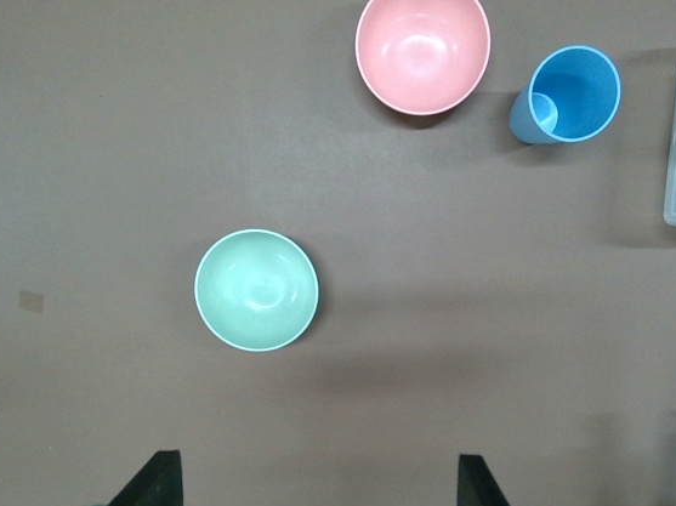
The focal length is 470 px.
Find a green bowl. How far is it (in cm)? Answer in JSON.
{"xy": [256, 279], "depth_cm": 55.8}
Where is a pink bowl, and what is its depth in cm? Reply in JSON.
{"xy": [420, 49], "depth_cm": 50.4}
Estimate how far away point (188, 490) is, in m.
0.61
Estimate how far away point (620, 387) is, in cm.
57.4
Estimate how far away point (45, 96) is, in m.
0.53
